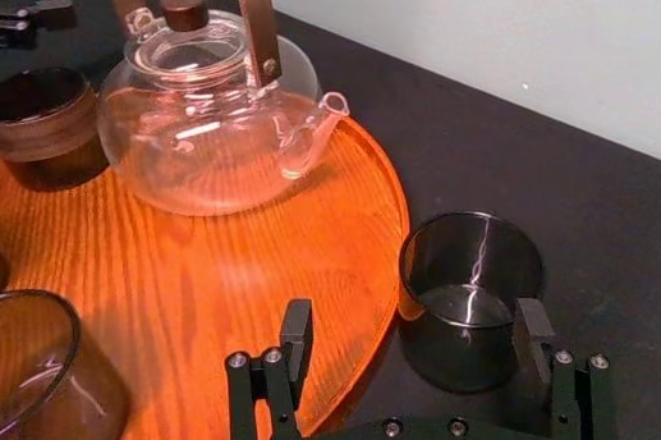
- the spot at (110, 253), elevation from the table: 0.00 m
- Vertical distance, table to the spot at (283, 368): 0.11 m
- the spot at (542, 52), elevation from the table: 0.05 m
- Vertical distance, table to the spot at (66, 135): 0.04 m
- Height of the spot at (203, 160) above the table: 0.05 m
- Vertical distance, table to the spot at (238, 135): 0.06 m
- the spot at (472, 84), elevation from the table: 0.00 m
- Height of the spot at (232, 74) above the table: 0.09 m
